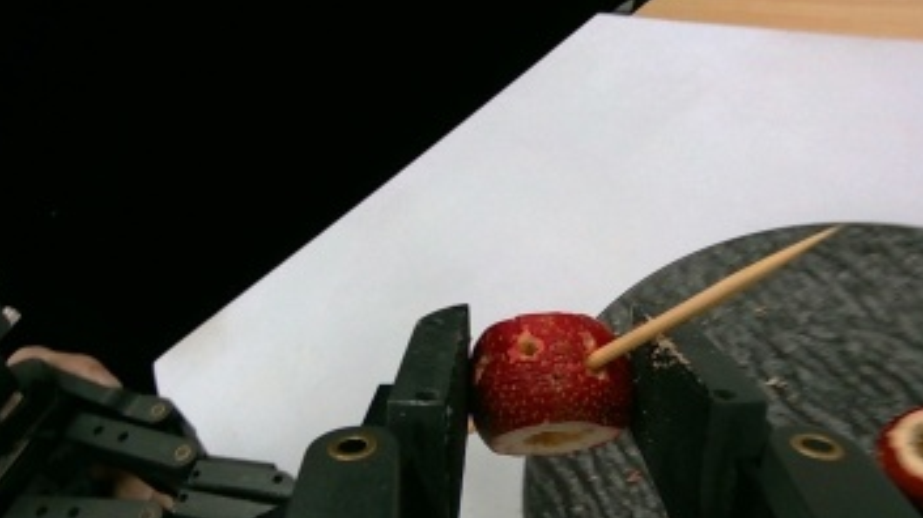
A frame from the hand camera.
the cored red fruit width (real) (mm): 26
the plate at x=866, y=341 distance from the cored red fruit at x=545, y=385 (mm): 180
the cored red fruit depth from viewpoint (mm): 90
